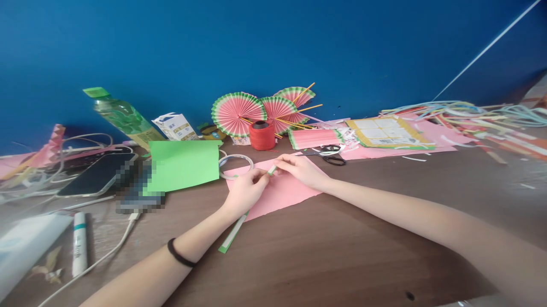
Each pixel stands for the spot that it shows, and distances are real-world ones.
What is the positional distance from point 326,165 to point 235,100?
30.7 centimetres

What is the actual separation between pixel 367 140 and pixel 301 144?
7.51 inches

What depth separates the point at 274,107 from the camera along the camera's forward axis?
0.359 m

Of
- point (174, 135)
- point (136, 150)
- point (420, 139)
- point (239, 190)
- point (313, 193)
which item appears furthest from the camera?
point (136, 150)

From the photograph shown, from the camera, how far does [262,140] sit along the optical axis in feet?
1.157

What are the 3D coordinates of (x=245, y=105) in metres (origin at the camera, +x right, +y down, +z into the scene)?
(-0.058, -0.166, 0.342)

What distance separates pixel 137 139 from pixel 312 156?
44.8 centimetres

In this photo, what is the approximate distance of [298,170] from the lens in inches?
9.85

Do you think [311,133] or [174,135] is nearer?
[174,135]

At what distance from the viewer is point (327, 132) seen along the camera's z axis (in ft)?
1.341

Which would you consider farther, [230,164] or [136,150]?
[136,150]

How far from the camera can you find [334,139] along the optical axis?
39.4 centimetres

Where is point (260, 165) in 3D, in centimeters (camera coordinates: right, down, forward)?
(-2.1, 3.4, 33.4)

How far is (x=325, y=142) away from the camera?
38.9 cm

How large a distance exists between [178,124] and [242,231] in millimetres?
331

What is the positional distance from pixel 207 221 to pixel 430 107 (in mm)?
767

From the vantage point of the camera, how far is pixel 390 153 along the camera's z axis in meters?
0.346

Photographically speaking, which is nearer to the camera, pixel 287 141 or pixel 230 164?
pixel 230 164

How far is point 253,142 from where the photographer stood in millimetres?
368

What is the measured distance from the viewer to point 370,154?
0.352 metres

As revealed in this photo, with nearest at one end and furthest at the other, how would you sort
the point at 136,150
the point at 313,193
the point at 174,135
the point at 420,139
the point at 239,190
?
the point at 239,190
the point at 313,193
the point at 174,135
the point at 420,139
the point at 136,150

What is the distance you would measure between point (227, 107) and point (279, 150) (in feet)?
0.663

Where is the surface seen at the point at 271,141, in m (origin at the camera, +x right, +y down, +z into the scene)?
(0.009, -0.047, 0.367)
